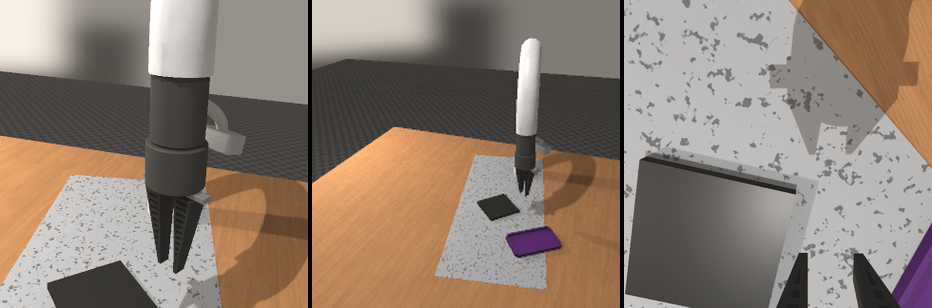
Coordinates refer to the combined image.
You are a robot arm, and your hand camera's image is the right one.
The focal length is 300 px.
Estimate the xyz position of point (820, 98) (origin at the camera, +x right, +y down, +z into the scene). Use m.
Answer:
(0.028, -0.037, 0.199)

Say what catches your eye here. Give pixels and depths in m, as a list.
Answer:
- tile (705, 236): 0.219 m

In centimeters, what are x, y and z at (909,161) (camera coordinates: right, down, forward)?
(9.1, 0.5, 20.4)

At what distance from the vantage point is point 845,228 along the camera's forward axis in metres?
0.219

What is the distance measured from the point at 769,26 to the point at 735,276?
0.177 meters

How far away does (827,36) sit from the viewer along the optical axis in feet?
0.623

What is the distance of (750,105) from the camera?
0.204m

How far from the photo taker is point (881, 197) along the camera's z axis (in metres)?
0.211

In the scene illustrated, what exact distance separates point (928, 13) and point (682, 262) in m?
0.238

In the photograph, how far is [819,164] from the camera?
0.209m

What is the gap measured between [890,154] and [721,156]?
0.386 feet

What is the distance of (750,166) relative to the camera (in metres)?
0.214

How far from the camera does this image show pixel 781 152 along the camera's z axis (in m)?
0.210

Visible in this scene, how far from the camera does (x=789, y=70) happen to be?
0.196 m

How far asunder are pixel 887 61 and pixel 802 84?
2.23 inches
